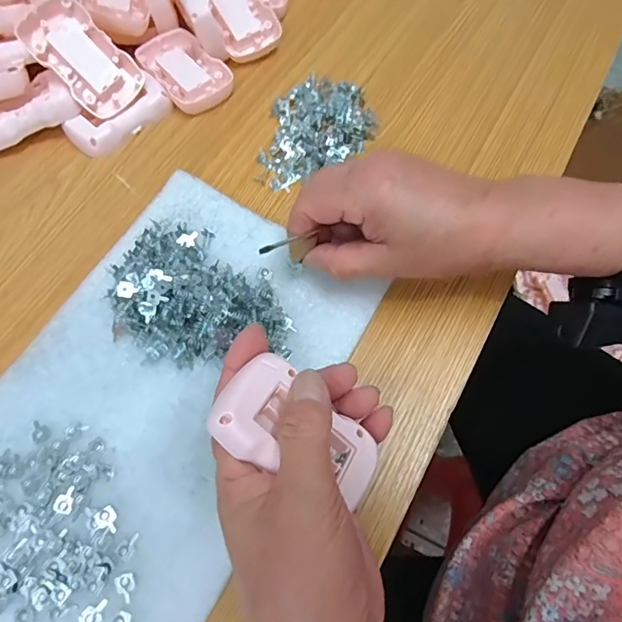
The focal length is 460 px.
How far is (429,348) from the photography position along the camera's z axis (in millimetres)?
311

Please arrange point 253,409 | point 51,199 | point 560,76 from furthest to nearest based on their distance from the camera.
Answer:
point 560,76 > point 51,199 > point 253,409

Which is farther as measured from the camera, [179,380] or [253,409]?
[179,380]

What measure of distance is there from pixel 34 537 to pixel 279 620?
16.6 centimetres

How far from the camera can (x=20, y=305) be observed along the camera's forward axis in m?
0.321

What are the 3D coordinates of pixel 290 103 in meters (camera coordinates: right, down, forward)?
(-0.018, -0.177, 0.391)

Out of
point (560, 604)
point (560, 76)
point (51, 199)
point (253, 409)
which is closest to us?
point (253, 409)

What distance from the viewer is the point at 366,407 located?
0.243m

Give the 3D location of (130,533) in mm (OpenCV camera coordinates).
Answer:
(-101, 124, 256)

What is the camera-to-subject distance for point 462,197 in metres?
0.258

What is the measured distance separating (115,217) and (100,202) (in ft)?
0.074

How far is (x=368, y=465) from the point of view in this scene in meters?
0.235

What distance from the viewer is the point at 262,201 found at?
0.358 m

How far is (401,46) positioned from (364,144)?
137 millimetres

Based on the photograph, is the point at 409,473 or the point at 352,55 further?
the point at 352,55

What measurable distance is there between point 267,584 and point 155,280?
19.1 cm

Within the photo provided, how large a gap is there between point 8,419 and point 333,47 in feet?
1.344

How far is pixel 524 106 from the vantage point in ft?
1.339

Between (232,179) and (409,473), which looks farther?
(232,179)

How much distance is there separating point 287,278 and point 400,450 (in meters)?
0.136

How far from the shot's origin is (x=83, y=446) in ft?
0.901

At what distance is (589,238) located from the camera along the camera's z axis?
255 millimetres

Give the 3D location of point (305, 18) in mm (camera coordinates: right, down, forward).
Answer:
(-5, -289, 453)
